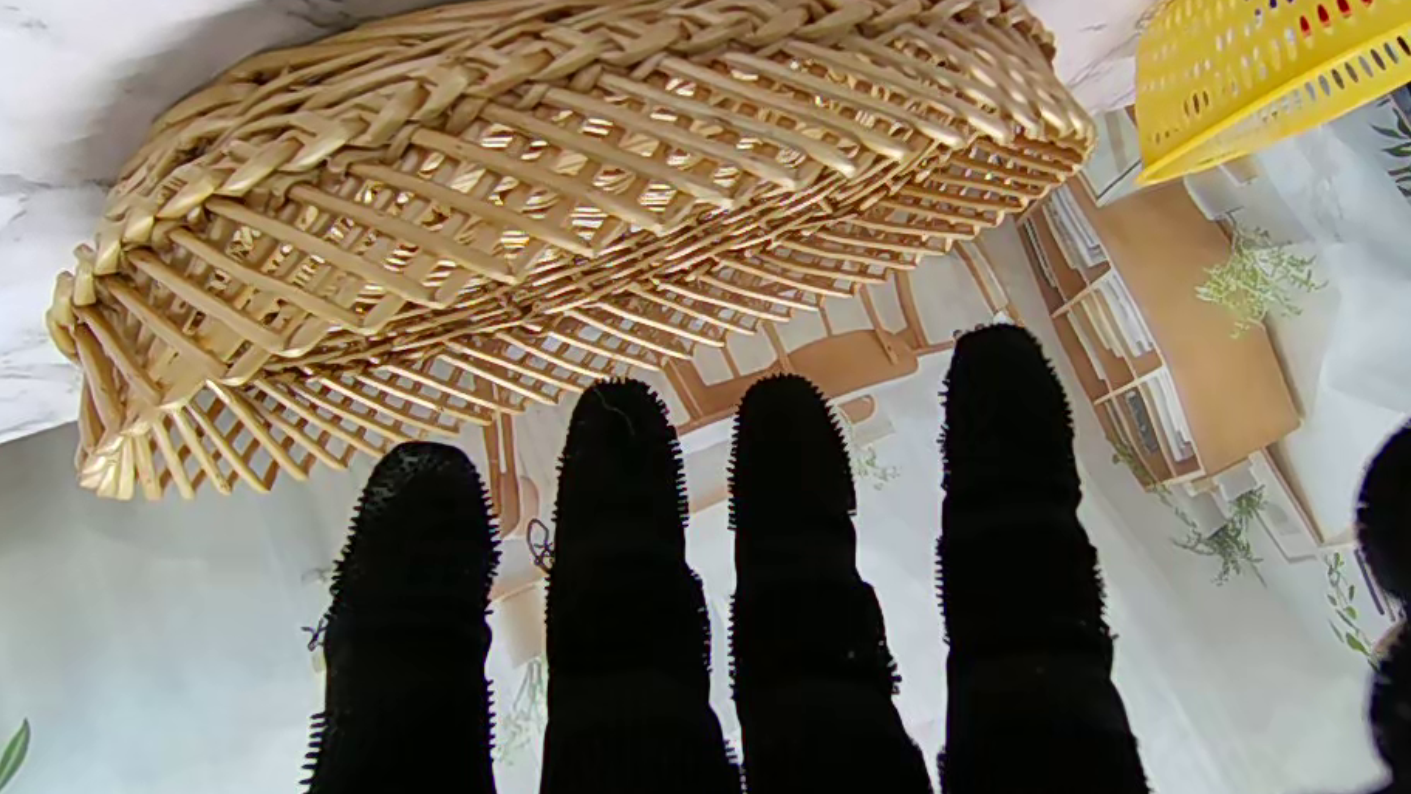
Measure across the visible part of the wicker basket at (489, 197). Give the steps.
True span ≈ 26.3 cm
Edge pixels: (54, 334), (1049, 38)
Span in pixels = √((1049 − 54)² + (334 − 38)²) = 1038 px
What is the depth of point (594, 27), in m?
0.186
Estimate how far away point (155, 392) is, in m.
0.168
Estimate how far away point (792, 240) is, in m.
0.380
